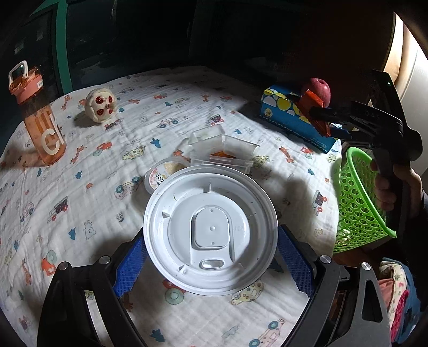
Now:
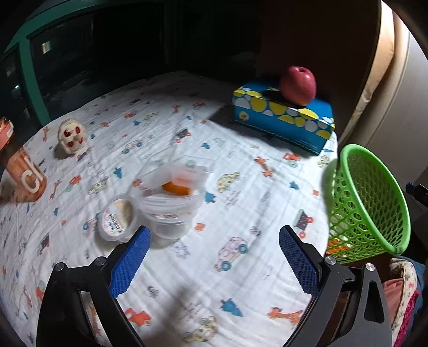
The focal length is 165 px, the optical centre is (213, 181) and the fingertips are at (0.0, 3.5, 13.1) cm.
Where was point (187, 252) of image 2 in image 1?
[232, 213]
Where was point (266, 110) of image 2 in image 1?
[290, 110]
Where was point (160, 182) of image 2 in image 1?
[208, 151]
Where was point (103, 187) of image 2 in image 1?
[140, 154]
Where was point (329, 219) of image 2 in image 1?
[338, 201]
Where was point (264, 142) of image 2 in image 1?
[284, 136]
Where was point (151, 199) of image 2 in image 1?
[203, 163]
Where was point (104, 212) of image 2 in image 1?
[152, 173]
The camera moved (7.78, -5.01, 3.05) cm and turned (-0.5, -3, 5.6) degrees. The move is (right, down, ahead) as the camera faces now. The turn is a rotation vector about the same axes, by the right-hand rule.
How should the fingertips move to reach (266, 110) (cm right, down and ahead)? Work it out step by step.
Match in image 1: (290, 110)
Lens distortion: too large to triangulate
Depth ≈ 30.1 cm
Right of the camera ≈ 10.8 cm
Down from the camera ≈ -14.4 cm
From the fingertips = (right, down, depth) - fingertips = (10.8, -14.4, 30.1) - (0.0, 3.5, 13.1) = (10.8, -17.9, 17.0) cm
Between the fingers? no
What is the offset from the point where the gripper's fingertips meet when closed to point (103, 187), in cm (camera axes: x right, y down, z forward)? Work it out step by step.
Match in image 1: (140, 154)
Lens distortion: too large to triangulate
Depth ≈ 24.9 cm
Right of the camera ≈ -19.8 cm
Down from the camera ≈ 1.1 cm
From the fingertips = (right, down, depth) - fingertips = (-19.8, 1.1, 24.9) - (0.0, 3.5, 13.1) = (-19.8, -2.4, 11.8) cm
Between the fingers? no
